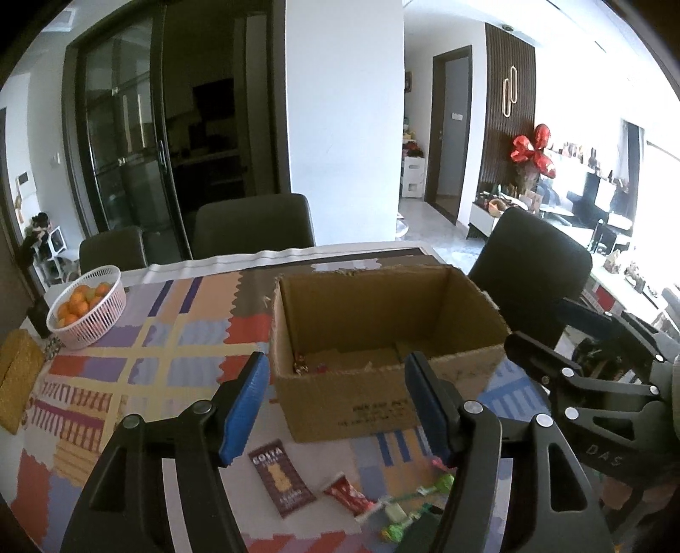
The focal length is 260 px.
For this image, determine the depth of point [167, 149]. Reply in plain English. -> It's about 113.5 centimeters away.
camera-to-point [469, 237] minus camera-to-point [278, 369]? Reply in plain English. -> Roughly 226.8 centimeters.
Work out how far point [432, 301] is from point [426, 104]. Reply in plain English. -> Somewhere around 364.0 centimeters.
Please compute the straight-line distance between point [167, 149] and point [407, 449]. Reply in plain English. -> Around 171.6 centimeters, point to point.
